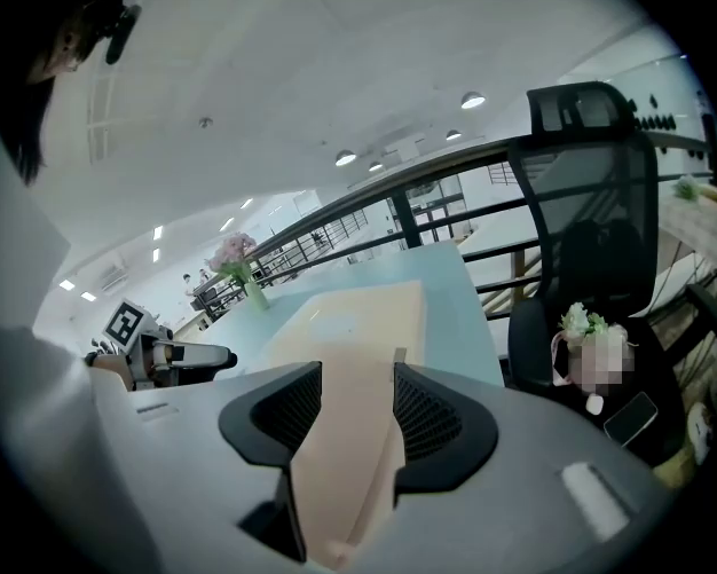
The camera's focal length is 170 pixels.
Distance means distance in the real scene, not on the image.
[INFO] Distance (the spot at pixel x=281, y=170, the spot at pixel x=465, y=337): 4.66 m
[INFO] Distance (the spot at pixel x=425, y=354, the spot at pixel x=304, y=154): 4.97 m
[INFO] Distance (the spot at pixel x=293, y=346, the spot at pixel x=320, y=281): 0.45 m
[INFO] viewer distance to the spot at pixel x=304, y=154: 3.55 m
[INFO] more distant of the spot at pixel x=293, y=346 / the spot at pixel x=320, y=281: the spot at pixel x=320, y=281
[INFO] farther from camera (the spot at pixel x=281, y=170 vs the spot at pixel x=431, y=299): the spot at pixel x=281, y=170
